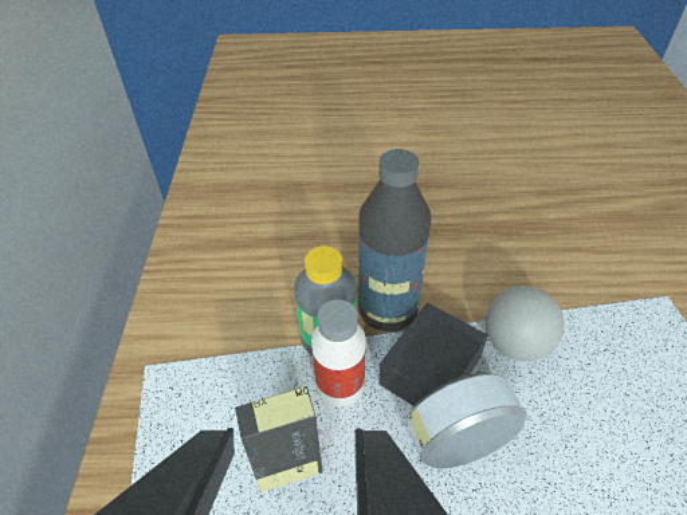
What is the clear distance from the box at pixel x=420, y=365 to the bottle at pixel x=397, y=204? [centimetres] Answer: approx. 1.1 centimetres
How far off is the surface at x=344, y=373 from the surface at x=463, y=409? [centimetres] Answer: approx. 9.8 centimetres
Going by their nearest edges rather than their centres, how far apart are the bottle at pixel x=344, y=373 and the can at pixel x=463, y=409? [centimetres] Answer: approx. 5.3 centimetres
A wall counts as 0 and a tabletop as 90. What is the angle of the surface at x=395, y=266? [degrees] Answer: approx. 0°
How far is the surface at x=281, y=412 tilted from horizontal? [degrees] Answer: approx. 0°
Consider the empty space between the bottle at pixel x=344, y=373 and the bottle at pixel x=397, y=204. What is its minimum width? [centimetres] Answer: approx. 4.8 centimetres
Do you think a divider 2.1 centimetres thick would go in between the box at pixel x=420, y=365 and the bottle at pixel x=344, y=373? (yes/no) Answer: no
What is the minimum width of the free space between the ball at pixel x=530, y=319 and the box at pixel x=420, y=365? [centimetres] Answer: approx. 0.4 centimetres
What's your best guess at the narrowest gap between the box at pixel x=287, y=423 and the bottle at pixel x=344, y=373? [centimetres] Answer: approx. 3.8 centimetres
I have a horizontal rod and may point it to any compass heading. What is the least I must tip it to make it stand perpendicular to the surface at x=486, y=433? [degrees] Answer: approx. 0°
